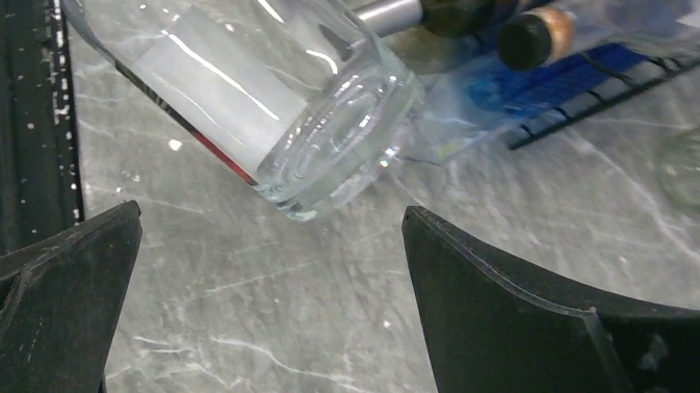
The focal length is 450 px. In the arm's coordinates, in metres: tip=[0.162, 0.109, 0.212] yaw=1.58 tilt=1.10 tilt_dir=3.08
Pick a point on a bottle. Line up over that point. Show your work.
Bottle: pixel (205, 25)
Where the gripper would land: (244, 245)
Offset right in the image ≈ -0.025 m
Offset up in the image ≈ 0.077 m
Image right, in the arm's axes = (cos(yaw), sin(yaw)) = (cos(1.58), sin(1.58)) = (-0.009, 1.000)
Image up, in the arm's axes = (-sin(yaw), cos(yaw)) = (-1.000, -0.009)
Move = offset right * image right + offset up * image up = -0.025 * (-0.009, 1.000) + 0.077 * (-1.000, -0.009) = (-0.077, -0.026) m
New position = tip + move = (0.162, 0.109) + (-0.077, -0.026) = (0.085, 0.083) m
Length of the move = sqrt((-0.077)^2 + (-0.026)^2) = 0.081 m
Already lined up (within 0.02 m)? 0.081 >= 0.02, so no
